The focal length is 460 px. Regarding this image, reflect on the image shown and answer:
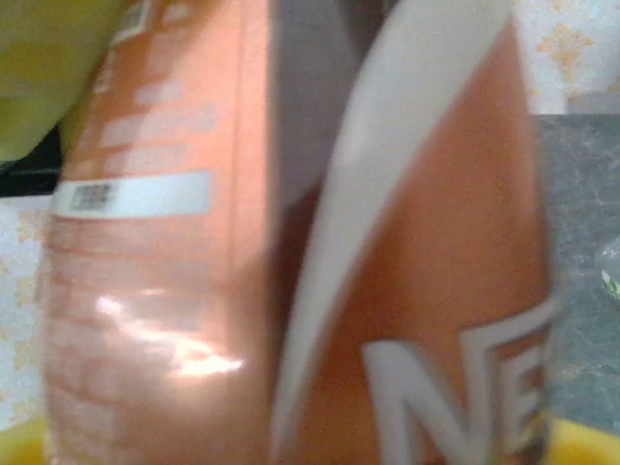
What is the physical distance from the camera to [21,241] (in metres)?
0.639

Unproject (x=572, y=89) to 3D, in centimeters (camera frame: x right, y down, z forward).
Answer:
(32.3, -17.6, 56.9)

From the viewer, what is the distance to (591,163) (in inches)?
20.72

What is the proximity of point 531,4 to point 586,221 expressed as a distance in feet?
0.831

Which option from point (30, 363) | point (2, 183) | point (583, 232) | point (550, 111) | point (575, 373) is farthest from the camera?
point (30, 363)

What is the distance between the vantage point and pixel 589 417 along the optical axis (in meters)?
0.363

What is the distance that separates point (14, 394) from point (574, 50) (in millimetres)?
872

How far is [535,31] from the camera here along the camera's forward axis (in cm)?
54.2

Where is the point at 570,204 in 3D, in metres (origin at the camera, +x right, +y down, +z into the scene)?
(0.285, -0.031, 0.504)

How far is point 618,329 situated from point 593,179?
190 millimetres

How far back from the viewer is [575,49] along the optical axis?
53.1cm

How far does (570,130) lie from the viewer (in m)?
0.573

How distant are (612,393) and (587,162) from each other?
276 mm

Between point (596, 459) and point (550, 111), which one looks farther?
point (550, 111)

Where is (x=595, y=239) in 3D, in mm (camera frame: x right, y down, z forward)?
(287, 7, 462)

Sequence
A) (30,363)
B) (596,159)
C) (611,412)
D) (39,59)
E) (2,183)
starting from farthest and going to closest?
1. (30,363)
2. (596,159)
3. (611,412)
4. (2,183)
5. (39,59)

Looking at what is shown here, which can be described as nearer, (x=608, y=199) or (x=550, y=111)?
(x=608, y=199)

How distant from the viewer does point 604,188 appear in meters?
0.496

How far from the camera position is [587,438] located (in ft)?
0.232

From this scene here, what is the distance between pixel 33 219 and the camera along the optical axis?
2.115 feet

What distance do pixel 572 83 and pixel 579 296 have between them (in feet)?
0.930

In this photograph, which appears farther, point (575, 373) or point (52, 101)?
point (575, 373)

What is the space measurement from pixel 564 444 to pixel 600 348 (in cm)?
39.0
